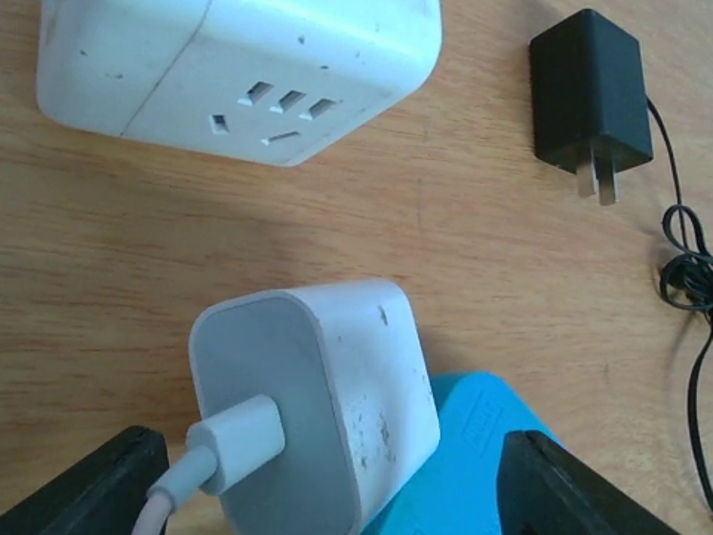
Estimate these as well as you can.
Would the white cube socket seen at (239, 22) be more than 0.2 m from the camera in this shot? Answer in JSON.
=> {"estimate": false}
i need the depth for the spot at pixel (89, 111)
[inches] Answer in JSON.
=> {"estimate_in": 4.0}
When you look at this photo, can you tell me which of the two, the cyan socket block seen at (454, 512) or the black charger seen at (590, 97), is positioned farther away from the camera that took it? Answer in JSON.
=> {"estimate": "black charger"}
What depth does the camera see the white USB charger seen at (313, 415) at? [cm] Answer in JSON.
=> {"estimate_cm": 8.8}
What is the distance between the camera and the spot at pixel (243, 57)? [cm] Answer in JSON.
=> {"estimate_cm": 8.6}
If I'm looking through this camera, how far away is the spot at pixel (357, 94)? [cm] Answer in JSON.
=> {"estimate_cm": 10.1}
